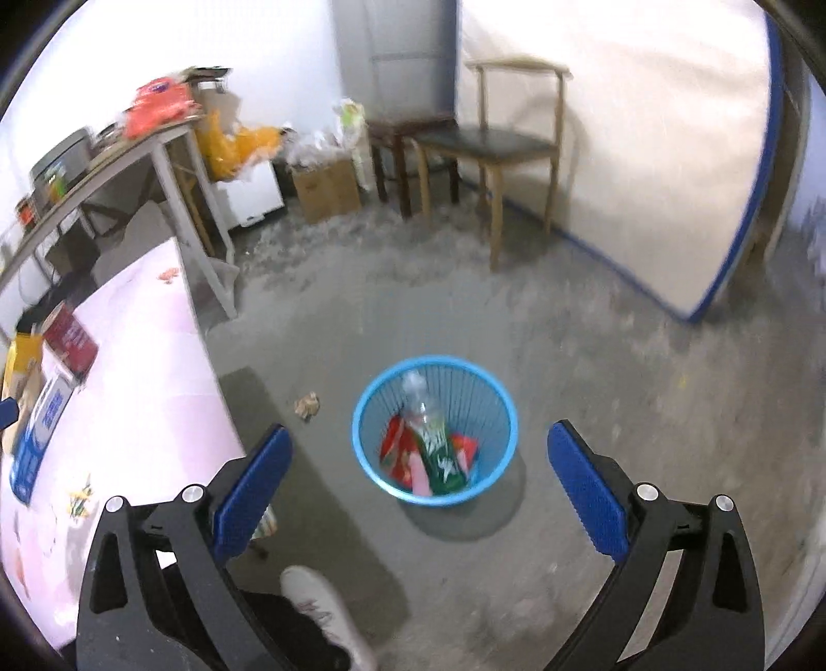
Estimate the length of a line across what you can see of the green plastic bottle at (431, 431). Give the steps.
Actual size ≈ 5.2 cm
Edge pixels: (416, 437), (446, 426)
Apparent size = sqrt((446 - 416)^2 + (437 - 426)^2) = 32 px
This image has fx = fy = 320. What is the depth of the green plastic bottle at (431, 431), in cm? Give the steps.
Depth = focal length * actual size / apparent size = 320 * 5.2 / 32 = 52.0 cm
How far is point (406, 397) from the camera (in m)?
0.561
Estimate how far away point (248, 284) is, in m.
1.124
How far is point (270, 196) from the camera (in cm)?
142.9
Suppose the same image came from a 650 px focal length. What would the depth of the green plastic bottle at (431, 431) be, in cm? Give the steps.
Depth = focal length * actual size / apparent size = 650 * 5.2 / 32 = 105.6 cm
